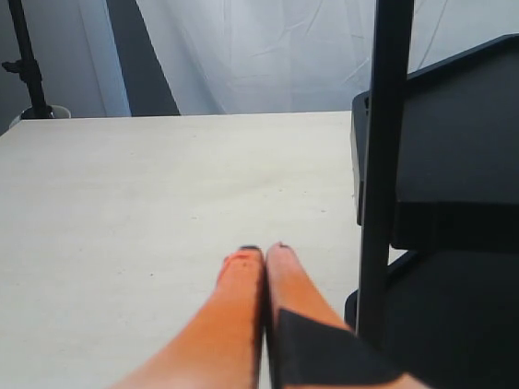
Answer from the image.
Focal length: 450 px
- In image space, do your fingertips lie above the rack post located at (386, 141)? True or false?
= false
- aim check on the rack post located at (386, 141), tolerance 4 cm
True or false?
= false
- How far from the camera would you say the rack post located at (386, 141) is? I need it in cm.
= 18.9
